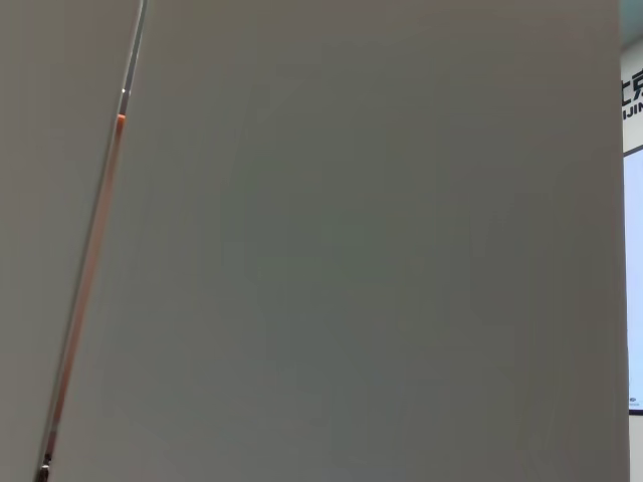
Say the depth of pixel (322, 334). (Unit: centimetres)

38.1

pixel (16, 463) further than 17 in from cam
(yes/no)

no

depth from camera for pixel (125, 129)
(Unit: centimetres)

34.9

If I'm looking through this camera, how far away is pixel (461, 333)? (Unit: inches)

16.8

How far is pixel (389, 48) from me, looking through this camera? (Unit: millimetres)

441

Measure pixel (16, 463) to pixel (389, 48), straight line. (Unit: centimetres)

34.6

